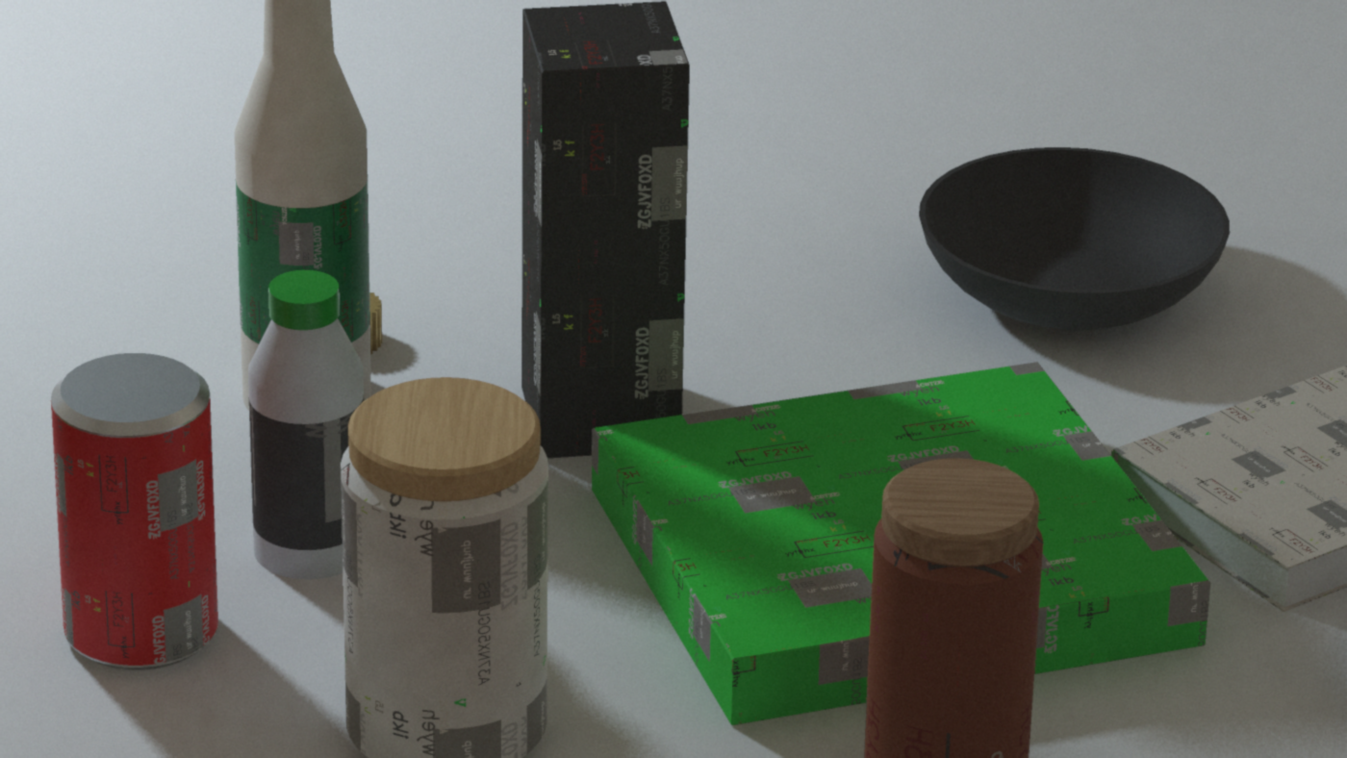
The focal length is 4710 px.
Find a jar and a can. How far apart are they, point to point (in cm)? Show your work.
Jar: pixel (953, 614), depth ≈ 184.5 cm
Can: pixel (135, 510), depth ≈ 195.3 cm
Difference across the image ≈ 33.5 cm
Depth difference = 195.3 − 184.5 = 10.8 cm
Straight-line distance = √(difference across the image² + depth difference²) = √(33.5² + 10.8²) = 35.2 cm
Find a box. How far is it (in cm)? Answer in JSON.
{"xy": [602, 218], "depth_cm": 209.6}
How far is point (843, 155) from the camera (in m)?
2.423
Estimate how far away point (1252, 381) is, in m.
2.228
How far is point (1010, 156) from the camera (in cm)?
233.6
